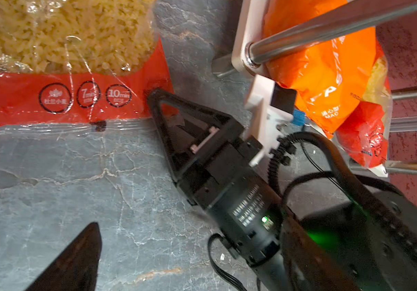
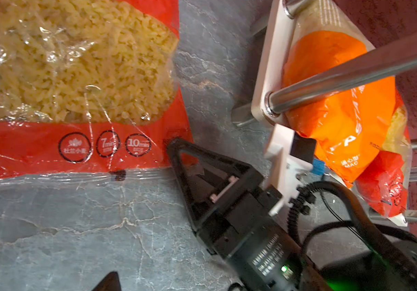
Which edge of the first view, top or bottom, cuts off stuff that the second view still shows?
Top.
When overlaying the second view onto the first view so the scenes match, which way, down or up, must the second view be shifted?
Up.
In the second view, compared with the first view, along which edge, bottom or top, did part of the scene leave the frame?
Bottom.
